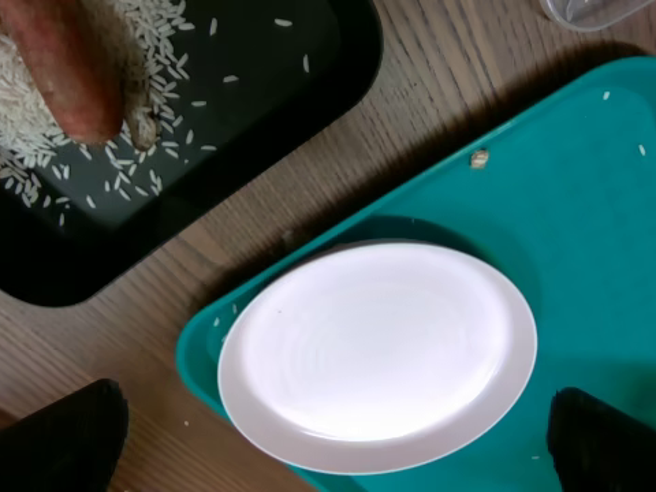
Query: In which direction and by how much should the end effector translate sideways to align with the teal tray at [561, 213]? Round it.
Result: Right by 5 inches
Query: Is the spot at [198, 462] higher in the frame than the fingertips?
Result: No
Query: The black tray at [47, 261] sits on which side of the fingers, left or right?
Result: Left
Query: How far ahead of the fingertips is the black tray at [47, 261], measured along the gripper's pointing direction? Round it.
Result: 4 inches
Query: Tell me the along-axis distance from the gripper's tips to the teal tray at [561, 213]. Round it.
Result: 6 inches
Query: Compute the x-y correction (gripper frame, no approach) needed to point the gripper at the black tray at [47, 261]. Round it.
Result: Left by 5 inches, then down by 1 inch
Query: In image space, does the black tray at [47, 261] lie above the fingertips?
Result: Yes
